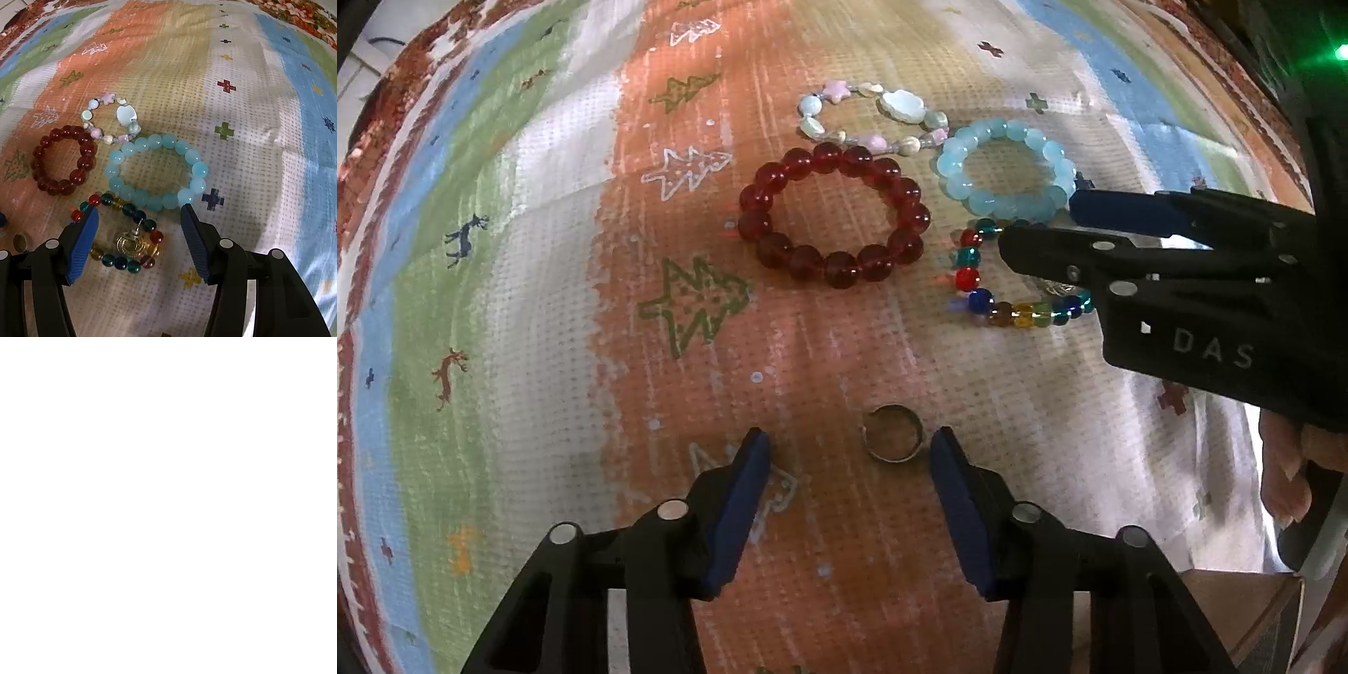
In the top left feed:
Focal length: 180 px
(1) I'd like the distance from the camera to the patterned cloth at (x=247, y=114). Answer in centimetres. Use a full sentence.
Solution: From the lens, the patterned cloth at (x=247, y=114) is about 15.0 centimetres away.
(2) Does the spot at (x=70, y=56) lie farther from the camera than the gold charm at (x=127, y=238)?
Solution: Yes.
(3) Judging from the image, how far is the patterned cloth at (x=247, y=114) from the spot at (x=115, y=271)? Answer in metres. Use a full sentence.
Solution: The real-world distance between the patterned cloth at (x=247, y=114) and the spot at (x=115, y=271) is approximately 0.167 metres.
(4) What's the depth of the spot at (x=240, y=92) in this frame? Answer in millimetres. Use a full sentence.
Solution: Looking through the camera, the spot at (x=240, y=92) is about 162 millimetres away.
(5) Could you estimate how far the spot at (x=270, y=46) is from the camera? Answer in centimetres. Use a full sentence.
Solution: The estimated depth of the spot at (x=270, y=46) from the camera is 21.0 centimetres.
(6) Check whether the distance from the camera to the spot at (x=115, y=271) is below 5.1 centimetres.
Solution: No.
